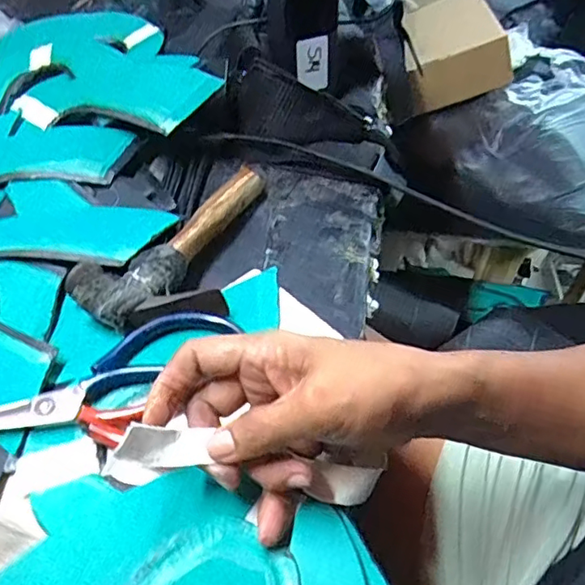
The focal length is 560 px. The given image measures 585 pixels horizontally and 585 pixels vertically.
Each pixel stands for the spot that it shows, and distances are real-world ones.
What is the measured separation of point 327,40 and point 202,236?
0.237 metres

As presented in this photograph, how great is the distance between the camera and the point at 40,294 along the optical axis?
40.3cm

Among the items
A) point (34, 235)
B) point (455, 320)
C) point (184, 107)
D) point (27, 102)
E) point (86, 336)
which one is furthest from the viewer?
point (455, 320)

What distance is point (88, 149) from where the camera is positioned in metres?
0.490

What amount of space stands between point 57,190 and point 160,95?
0.120 metres

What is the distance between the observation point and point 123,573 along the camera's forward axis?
9.83 inches

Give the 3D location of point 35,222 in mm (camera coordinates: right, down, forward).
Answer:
(-203, -54, 438)

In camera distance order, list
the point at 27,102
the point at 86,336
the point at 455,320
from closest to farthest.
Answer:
the point at 86,336 → the point at 27,102 → the point at 455,320

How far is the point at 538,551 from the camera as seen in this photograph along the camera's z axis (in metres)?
0.369

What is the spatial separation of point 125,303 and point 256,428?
154 millimetres

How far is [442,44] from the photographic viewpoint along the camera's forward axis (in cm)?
100.5

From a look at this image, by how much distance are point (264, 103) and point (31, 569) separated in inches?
15.67

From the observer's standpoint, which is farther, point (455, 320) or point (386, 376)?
point (455, 320)

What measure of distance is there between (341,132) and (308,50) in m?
0.082

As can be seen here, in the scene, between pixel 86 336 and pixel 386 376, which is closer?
pixel 386 376

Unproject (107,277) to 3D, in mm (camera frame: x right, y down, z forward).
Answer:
(-126, -10, 378)

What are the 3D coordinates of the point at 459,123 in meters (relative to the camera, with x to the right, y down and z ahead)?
(0.251, -0.252, 0.859)

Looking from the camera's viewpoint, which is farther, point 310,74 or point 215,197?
point 310,74

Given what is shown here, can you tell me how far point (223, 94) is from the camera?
51.0 cm

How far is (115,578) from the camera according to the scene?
248 millimetres

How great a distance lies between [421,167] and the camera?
85.7cm

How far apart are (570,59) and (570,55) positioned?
11mm

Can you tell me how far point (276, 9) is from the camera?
0.503 meters
